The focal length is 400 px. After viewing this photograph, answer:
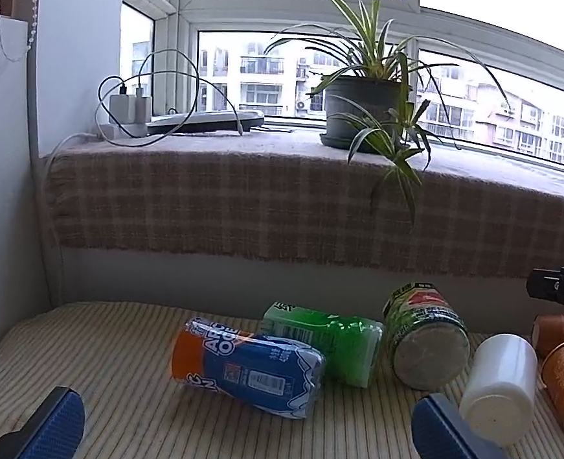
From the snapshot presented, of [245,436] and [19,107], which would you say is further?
[19,107]

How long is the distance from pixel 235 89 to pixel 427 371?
1088 millimetres

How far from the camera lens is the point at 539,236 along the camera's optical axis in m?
0.492

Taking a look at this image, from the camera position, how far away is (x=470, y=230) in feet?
1.612

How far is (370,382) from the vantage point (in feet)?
1.137

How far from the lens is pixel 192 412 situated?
31.1cm

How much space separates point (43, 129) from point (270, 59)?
2.882 ft

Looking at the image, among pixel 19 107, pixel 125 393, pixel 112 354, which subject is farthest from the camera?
pixel 19 107

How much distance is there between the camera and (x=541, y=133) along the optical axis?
1.237m

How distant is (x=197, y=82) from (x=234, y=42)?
177mm

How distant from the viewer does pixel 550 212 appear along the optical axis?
0.482 meters

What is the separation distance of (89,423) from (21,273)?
0.923ft

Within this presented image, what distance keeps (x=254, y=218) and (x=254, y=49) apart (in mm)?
898

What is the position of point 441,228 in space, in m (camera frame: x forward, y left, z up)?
(0.491, -0.208, 0.006)

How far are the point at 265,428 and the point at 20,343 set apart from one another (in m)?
0.301

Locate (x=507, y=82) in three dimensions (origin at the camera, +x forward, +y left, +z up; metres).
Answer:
(1.186, -0.804, 0.542)

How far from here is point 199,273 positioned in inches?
20.31

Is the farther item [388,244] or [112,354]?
[388,244]

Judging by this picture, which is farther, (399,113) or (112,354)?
(399,113)

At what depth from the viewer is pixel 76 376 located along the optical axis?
0.332m

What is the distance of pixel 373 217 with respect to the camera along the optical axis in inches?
19.33

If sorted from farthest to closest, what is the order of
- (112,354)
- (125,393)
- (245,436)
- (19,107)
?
(19,107) > (112,354) > (125,393) > (245,436)

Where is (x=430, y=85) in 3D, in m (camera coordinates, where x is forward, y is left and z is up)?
(1.197, -0.491, 0.481)
